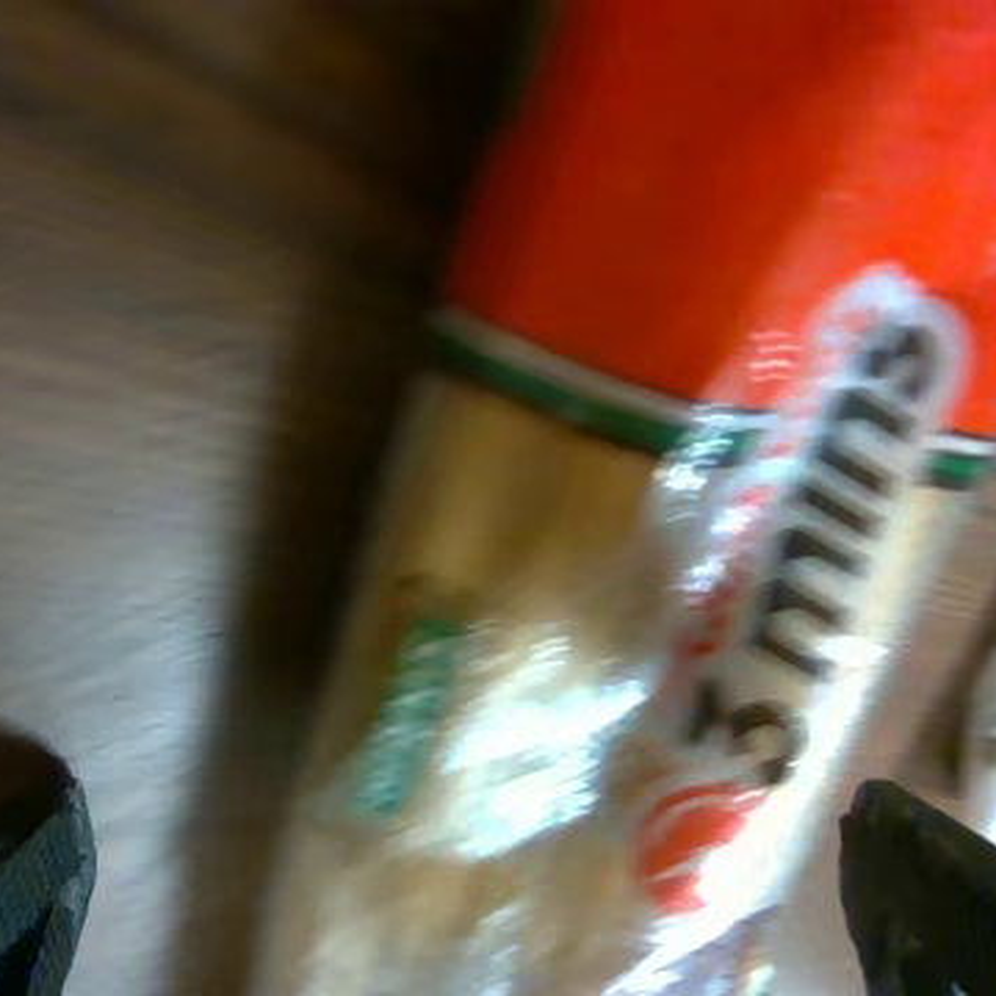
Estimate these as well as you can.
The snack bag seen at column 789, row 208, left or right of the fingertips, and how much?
Looks like 2.9 cm to the right.
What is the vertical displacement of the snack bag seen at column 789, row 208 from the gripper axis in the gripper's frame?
Approximately 6.1 cm up.
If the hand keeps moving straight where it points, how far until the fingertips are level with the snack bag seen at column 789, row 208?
Approx. 1.0 cm.
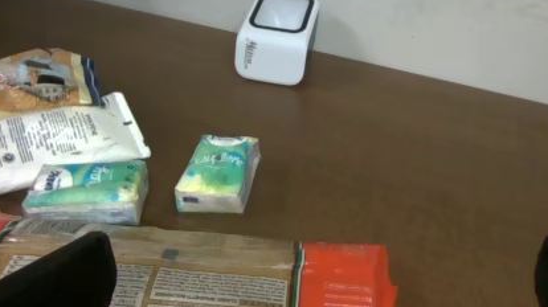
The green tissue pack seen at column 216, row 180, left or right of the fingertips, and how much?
Looks like 8.4 cm to the left.
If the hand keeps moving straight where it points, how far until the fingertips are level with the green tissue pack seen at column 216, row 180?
Approx. 20.4 cm.
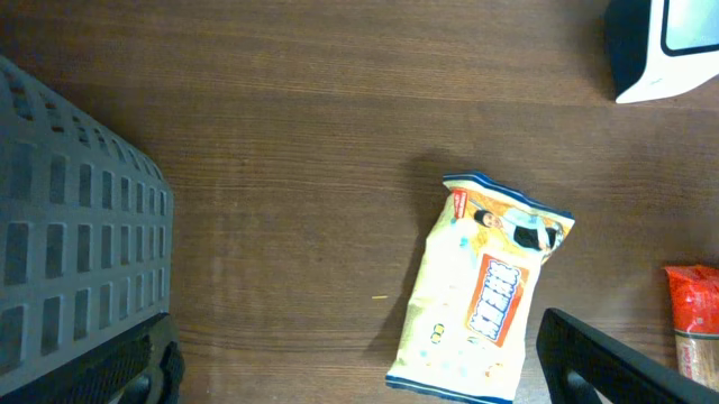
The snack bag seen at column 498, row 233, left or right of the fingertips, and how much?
Looks like 12.7 cm to the right.
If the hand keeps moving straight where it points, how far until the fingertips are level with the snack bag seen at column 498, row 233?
Approx. 22.1 cm.
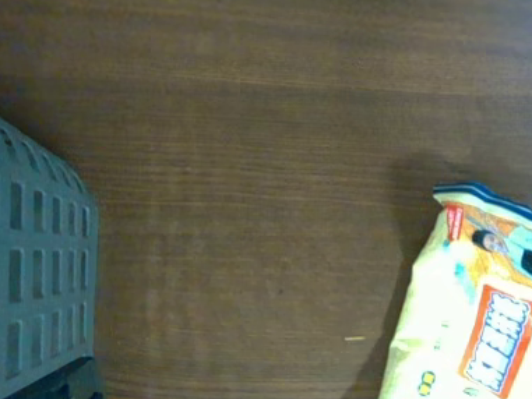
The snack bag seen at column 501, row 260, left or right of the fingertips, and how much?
Looks like 12.7 cm to the right.
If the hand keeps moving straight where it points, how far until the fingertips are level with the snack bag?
Approx. 22.0 cm.
